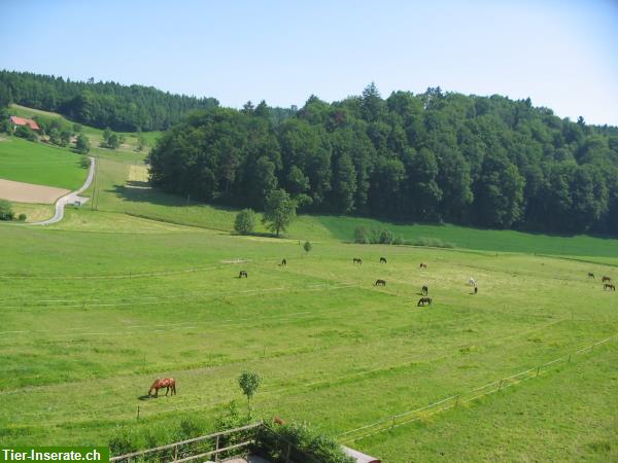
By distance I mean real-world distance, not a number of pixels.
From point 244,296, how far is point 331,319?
8990 millimetres

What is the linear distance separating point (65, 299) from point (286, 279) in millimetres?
23518

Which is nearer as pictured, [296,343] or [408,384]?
[408,384]

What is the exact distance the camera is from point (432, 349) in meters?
41.8

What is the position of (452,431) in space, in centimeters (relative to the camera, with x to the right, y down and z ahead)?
(632, 881, 2675)

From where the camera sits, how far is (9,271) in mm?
53500

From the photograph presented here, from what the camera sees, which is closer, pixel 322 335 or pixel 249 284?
pixel 322 335

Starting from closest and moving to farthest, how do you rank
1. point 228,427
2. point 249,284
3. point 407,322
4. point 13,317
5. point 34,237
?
point 228,427
point 13,317
point 407,322
point 249,284
point 34,237

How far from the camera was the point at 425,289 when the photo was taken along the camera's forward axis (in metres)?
62.9

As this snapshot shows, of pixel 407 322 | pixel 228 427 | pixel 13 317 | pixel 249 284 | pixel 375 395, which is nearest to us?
pixel 228 427

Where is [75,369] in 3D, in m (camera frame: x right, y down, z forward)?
(-12.43, 7.38, 32.41)

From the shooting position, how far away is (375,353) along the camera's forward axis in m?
40.1

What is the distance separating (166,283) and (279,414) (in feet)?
105

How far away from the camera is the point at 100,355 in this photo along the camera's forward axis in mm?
35562

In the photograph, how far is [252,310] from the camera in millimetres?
50750

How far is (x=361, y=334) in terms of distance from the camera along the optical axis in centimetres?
4538

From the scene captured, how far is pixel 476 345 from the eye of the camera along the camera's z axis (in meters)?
43.5

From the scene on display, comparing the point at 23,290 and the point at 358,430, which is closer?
the point at 358,430

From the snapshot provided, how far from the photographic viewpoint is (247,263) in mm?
71125

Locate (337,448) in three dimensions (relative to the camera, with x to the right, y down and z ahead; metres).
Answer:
(0.97, 7.44, 20.88)

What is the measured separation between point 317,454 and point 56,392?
14.9 m

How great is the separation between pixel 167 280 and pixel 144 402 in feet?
101

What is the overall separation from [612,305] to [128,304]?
47.0 meters
